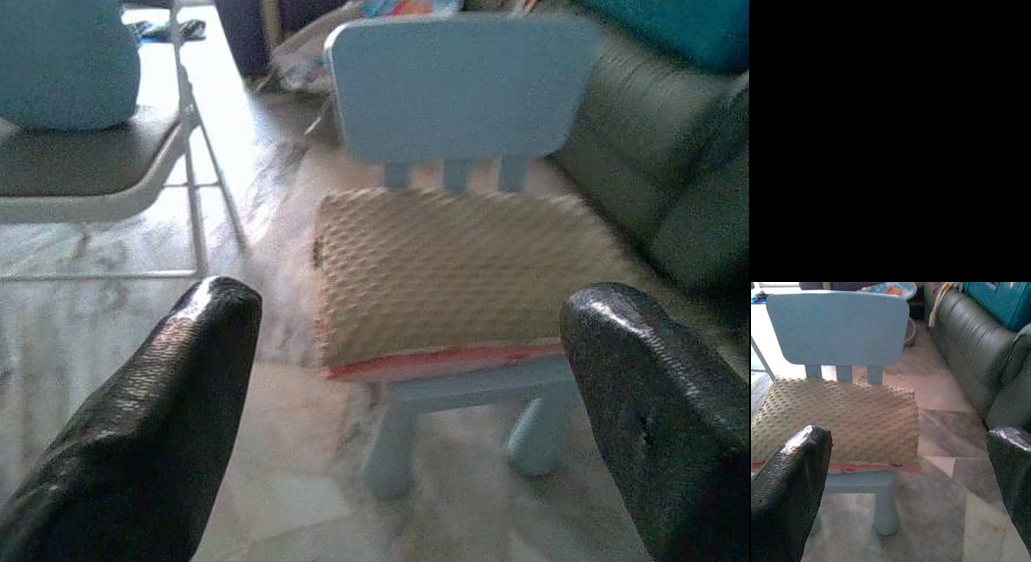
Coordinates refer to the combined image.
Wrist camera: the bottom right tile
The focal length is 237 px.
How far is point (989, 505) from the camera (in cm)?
89.3
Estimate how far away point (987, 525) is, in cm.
84.3
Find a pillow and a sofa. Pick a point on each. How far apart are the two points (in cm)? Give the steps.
Pillow: at (834, 419), depth ≈ 58.1 cm
Sofa: at (1008, 369), depth ≈ 87.9 cm
Offset in the image plane ≈ 60.4 cm
Depth offset = 87.9 - 58.1 = 29.8 cm
Total distance = √(offset in the image plane² + depth offset²) = √(60.4² + 29.8²) = 67.4 cm
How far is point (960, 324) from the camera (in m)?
1.167
